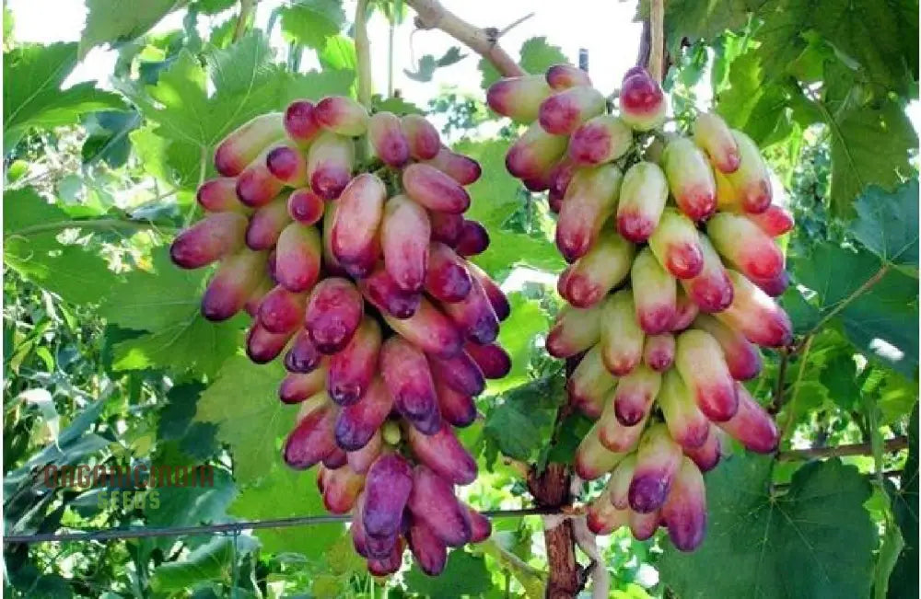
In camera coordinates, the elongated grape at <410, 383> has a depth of 25.6 in.
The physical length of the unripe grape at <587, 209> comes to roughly 1.6 in.
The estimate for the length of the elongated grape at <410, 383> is 1.6 in.
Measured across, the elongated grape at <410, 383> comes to 0.7 in.
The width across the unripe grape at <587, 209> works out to 0.7 in.
